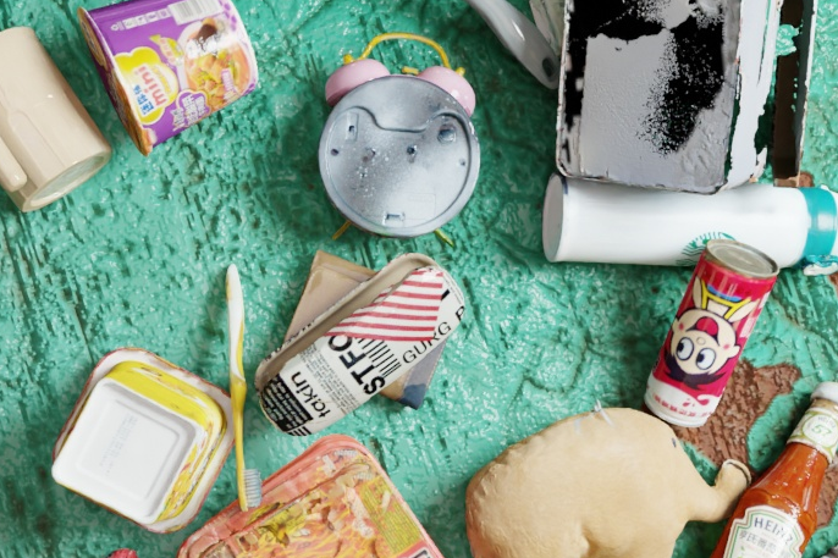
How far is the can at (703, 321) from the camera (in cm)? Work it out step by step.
Opposite edges: (748, 246), (666, 422)
True span ≈ 14.1 cm
Apparent span = √((748 − 666)² + (422 − 246)²) = 194 px
Focal length ≈ 1120 px
Depth = focal length × true span / apparent span = 1120 × 14.1 / 194 = 81.4 cm
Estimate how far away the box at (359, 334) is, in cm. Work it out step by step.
Opposite edges: (260, 405), (458, 285)
True span ≈ 16.6 cm
Apparent span = √((458 − 260)² + (405 − 285)²) = 232 px
Depth = focal length × true span / apparent span = 1120 × 16.6 / 232 = 80.1 cm
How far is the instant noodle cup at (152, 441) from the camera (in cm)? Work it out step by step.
Opposite edges: (186, 369), (113, 512)
True span ≈ 11.1 cm
Apparent span = √((186 − 113)² + (512 − 369)²) = 161 px
Depth = focal length × true span / apparent span = 1120 × 11.1 / 161 = 77.2 cm
